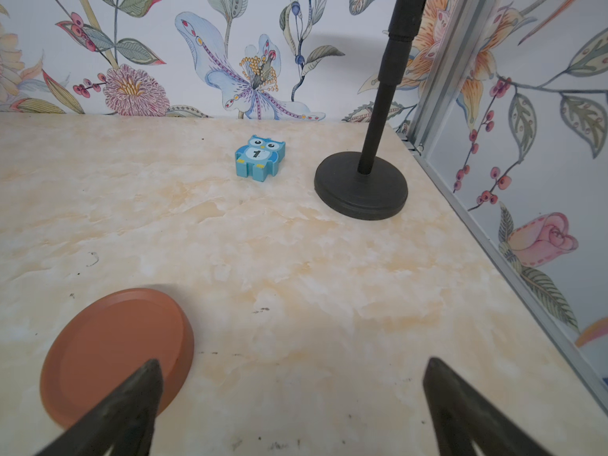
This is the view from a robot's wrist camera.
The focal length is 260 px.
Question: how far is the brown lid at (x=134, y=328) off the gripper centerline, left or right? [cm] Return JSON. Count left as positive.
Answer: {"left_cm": 10.7}

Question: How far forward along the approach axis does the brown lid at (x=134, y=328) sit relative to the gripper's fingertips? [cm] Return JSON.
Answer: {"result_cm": 6.7}

